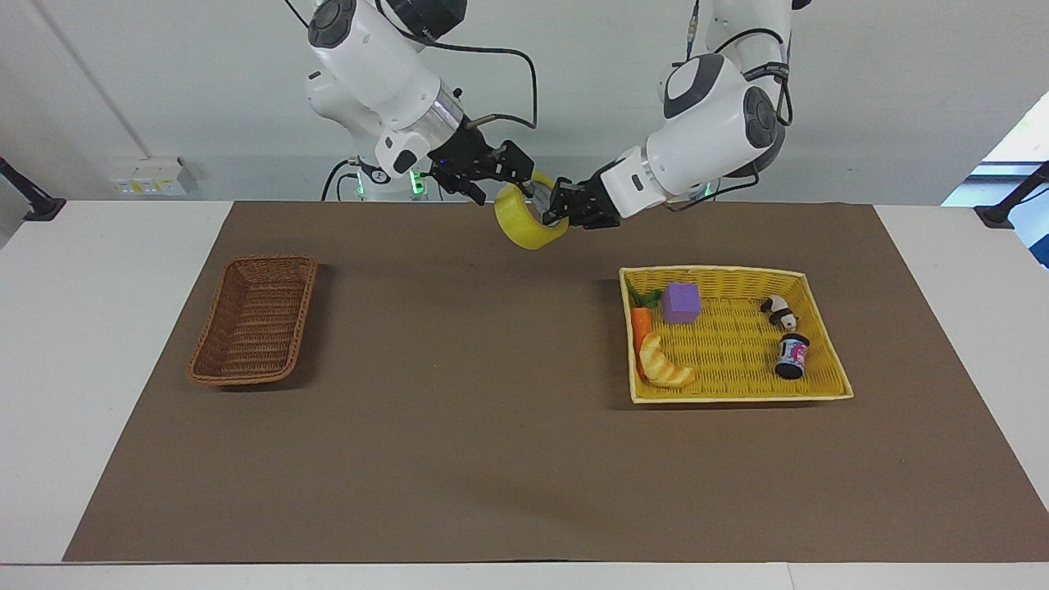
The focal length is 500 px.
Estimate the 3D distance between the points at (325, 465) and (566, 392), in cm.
44.3
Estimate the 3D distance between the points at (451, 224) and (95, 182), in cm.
168.5
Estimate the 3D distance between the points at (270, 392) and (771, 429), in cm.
92.2
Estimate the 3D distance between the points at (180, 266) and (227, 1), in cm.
85.2
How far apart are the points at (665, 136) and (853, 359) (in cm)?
69.3
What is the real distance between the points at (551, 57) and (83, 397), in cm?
147.1
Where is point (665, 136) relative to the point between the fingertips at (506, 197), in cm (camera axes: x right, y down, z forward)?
19.8, -4.1, -16.5
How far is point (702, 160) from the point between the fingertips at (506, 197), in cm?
30.6
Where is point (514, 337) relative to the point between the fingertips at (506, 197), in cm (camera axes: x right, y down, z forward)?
0.6, 23.7, 24.1
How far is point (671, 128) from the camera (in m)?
0.61
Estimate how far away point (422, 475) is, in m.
0.85
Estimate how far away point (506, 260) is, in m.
1.14
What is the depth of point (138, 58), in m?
1.56
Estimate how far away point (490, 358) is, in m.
0.99
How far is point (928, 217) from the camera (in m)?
1.25
